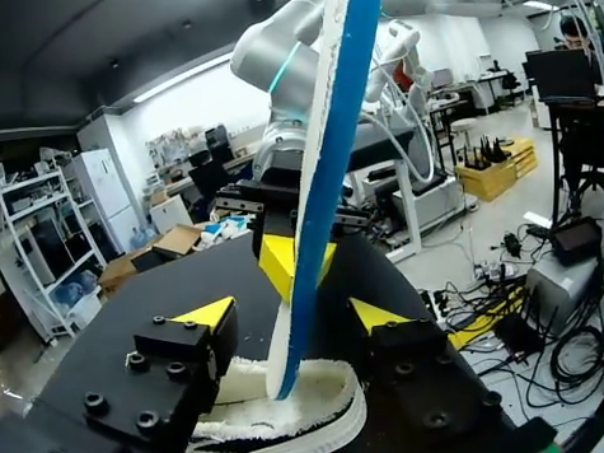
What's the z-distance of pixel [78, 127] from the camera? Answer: 3.46 m
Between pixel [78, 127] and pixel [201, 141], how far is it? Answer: 2.58 m
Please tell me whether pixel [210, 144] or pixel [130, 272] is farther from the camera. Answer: Pixel [210, 144]
